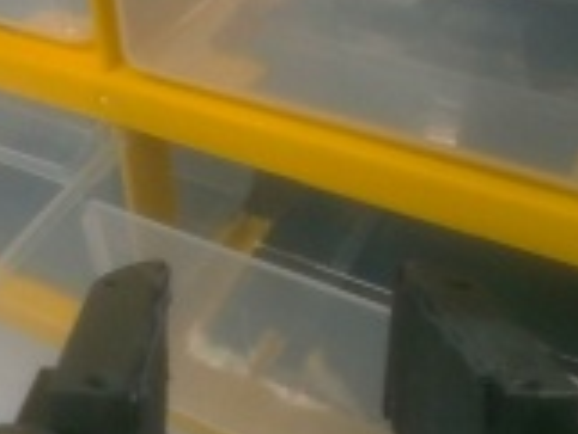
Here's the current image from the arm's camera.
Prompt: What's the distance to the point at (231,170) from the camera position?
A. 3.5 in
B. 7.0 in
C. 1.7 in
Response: B. 7.0 in

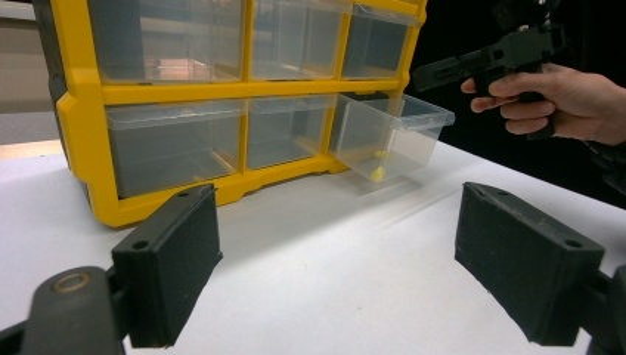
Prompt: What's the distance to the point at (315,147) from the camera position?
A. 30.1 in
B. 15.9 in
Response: B. 15.9 in

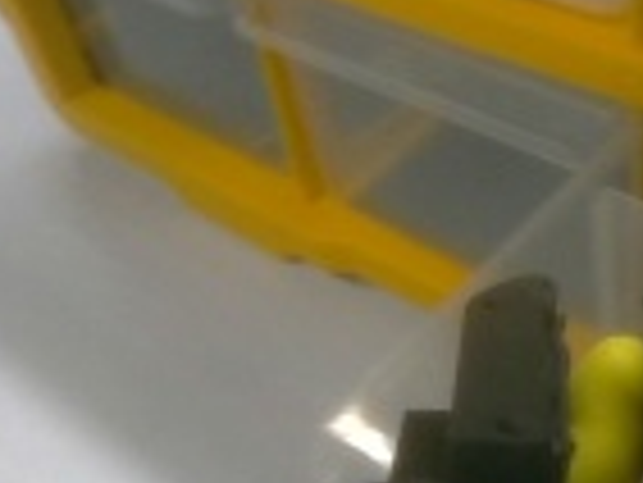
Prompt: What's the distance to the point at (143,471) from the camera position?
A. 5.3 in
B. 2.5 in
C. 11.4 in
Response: C. 11.4 in

